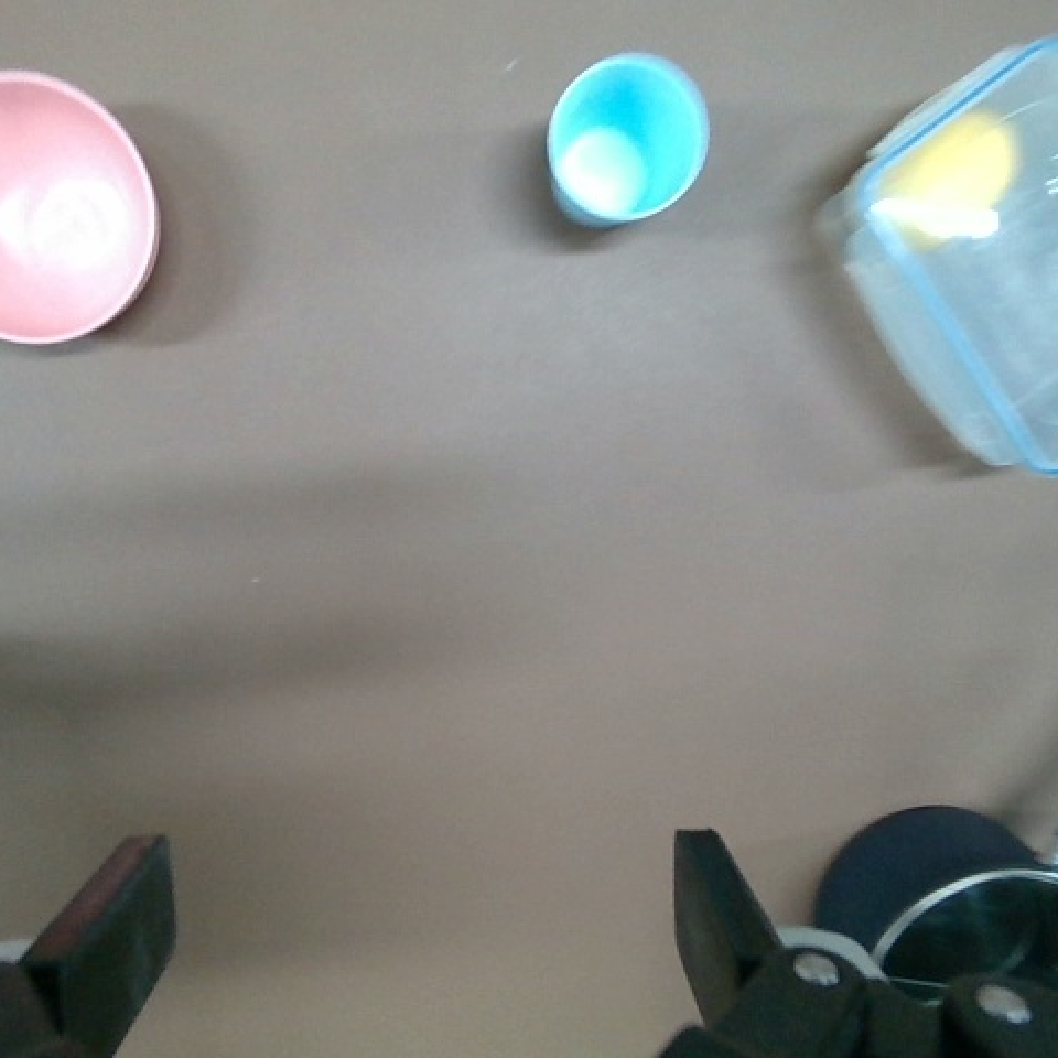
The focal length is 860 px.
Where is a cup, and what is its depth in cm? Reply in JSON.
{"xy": [627, 131], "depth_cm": 48.3}
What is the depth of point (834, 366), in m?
0.515
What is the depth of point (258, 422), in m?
0.514
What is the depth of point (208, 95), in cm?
48.0
